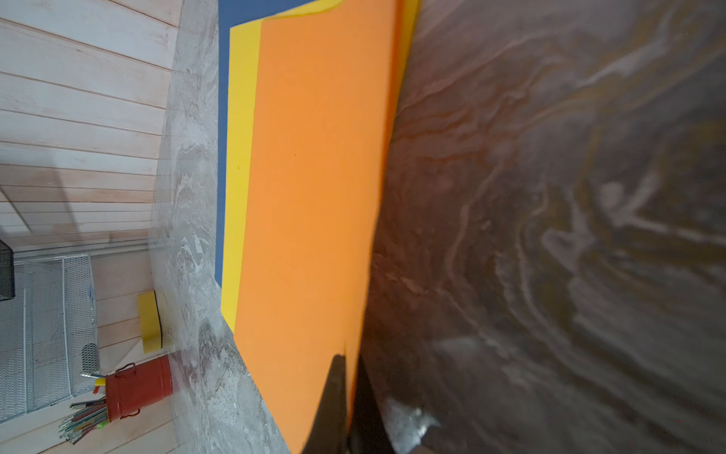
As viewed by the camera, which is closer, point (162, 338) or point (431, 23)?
point (431, 23)

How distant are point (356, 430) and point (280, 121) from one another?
12.4 centimetres

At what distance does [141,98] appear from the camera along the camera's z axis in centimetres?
38.1

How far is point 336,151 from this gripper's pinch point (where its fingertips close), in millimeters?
78

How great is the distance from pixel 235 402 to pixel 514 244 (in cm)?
27.7

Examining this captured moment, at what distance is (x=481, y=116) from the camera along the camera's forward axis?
0.208 feet

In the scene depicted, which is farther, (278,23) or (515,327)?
(278,23)

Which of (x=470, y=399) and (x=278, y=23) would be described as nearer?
(x=470, y=399)

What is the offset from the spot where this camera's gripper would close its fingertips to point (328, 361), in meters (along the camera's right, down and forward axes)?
(-0.010, 0.010, 0.024)

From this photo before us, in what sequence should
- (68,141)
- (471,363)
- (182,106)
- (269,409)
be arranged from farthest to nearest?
(68,141) → (182,106) → (269,409) → (471,363)

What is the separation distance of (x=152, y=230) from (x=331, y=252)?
2.527 feet

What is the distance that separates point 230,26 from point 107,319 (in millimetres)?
956

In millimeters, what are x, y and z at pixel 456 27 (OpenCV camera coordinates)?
(28, -48, 66)

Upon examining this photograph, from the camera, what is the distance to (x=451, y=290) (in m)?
0.073

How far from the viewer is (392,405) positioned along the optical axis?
9.3 cm

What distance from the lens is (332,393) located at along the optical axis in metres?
0.073

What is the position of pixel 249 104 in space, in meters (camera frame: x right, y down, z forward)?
(-0.061, -0.069, 0.157)

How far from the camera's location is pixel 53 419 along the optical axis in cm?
64.0

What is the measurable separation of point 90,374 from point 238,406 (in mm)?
703

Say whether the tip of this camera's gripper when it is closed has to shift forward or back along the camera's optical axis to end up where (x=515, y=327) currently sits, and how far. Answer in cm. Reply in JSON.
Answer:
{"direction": "back", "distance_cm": 3.3}

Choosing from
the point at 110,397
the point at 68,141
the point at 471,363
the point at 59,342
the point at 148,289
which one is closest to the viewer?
the point at 471,363

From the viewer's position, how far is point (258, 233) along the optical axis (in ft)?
0.537

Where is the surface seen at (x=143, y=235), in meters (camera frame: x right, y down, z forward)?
(-0.632, 0.034, 0.783)

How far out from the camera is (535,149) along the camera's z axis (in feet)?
0.184

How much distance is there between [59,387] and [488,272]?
38.82 inches

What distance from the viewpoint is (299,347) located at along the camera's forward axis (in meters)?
0.138

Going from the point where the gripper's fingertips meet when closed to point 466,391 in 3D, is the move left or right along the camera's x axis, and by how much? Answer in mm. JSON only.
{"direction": "right", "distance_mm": 33}
